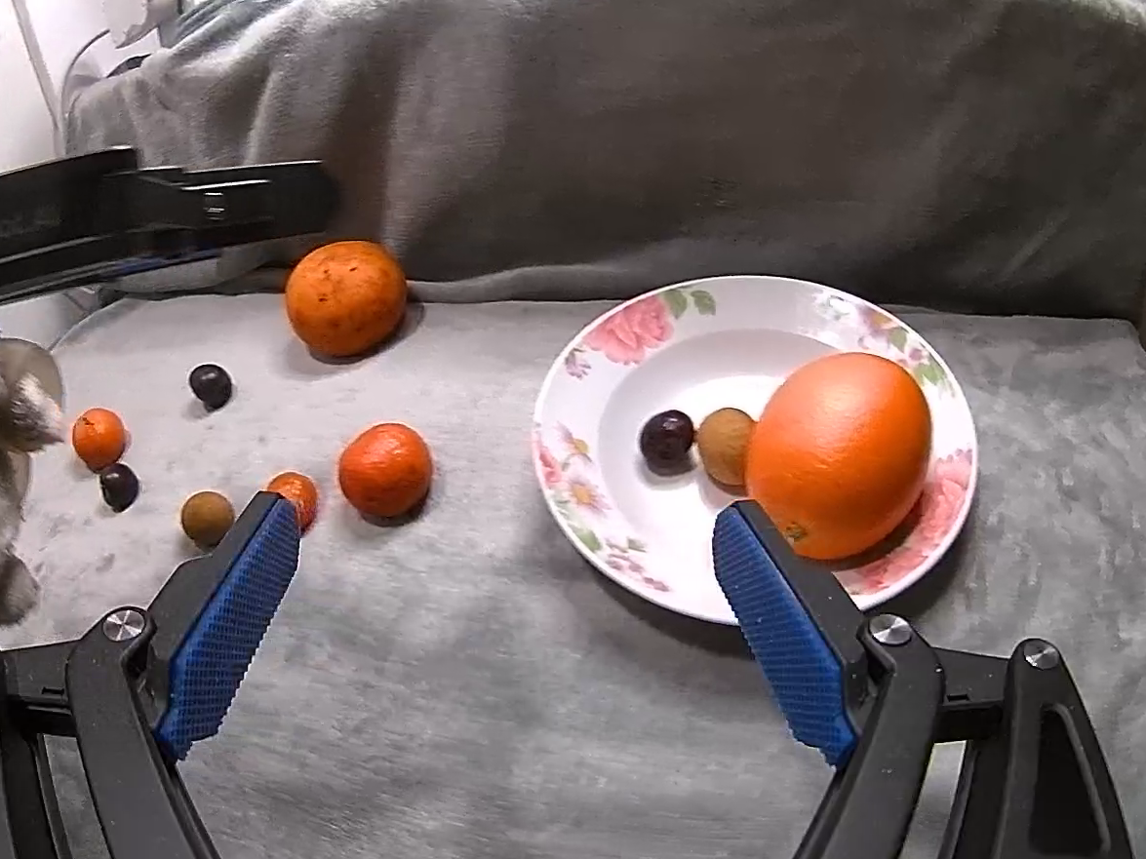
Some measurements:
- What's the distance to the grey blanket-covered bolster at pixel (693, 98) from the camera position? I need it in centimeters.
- 26 cm
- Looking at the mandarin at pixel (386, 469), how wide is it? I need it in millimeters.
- 40 mm
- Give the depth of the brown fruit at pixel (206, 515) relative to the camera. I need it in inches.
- 10 in
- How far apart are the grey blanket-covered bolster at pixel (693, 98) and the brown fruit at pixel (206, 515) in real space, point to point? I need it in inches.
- 12 in
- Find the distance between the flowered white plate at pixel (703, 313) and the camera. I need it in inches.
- 11 in
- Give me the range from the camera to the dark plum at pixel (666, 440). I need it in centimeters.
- 23 cm
